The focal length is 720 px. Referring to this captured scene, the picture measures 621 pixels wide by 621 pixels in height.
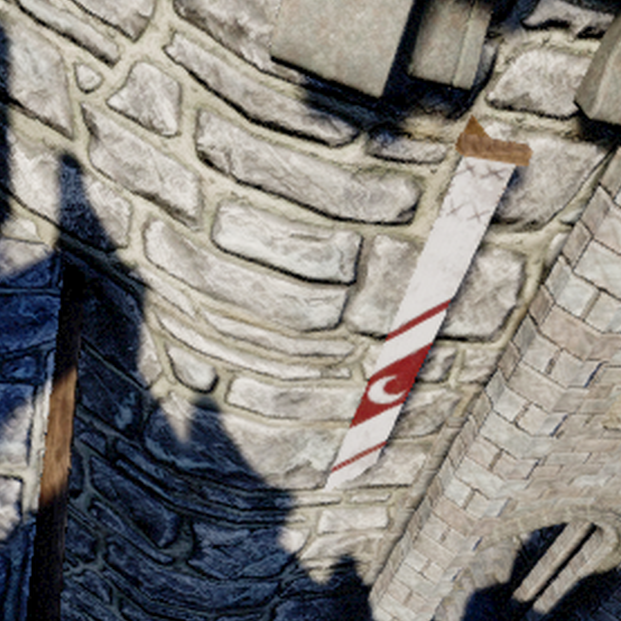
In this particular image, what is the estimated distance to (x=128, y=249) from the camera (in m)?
4.68

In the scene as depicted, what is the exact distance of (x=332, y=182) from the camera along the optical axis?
378cm

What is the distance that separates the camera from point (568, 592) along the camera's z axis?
314 inches

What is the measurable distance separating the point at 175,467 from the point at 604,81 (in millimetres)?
3936

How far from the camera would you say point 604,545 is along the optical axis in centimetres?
731

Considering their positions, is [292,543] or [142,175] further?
[292,543]

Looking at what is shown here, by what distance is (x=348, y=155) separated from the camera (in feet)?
12.0

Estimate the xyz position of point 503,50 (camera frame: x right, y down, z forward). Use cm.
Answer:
(94, -126, 336)

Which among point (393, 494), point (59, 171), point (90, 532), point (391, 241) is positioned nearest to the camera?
point (391, 241)

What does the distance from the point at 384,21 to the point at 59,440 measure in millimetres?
2690

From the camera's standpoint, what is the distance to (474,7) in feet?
10.1

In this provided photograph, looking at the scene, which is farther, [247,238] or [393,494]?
[393,494]

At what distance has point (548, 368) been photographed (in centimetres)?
431

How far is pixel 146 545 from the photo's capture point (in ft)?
20.7

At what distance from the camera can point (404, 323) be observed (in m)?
4.14

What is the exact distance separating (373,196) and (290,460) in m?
2.31

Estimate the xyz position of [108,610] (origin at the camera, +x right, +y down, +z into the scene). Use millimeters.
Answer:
(-1833, 2863, 7308)

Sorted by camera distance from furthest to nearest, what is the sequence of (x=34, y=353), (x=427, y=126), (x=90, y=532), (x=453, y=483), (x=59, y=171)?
1. (x=90, y=532)
2. (x=453, y=483)
3. (x=59, y=171)
4. (x=34, y=353)
5. (x=427, y=126)

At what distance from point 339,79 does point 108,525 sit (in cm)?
483

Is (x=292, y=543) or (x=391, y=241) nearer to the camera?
(x=391, y=241)

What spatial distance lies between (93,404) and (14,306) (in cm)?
131

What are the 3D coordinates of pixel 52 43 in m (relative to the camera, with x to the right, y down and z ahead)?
(-1.34, -1.44, 4.26)

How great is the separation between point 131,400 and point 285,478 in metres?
1.23
